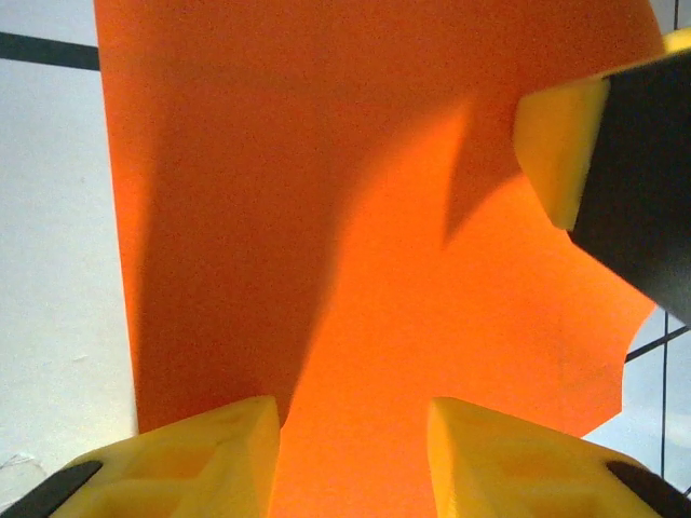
What is the lateral distance, with direction, from the gripper tips to the orange sheet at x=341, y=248? Something like 0.002 m to the left.
What is the lateral distance, with direction, from the gripper tips to the white tile at x=66, y=371? Something like 0.049 m to the left.
With 0.06 m more along my pointing direction, would I still be short of the orange sheet? (Y/N) N
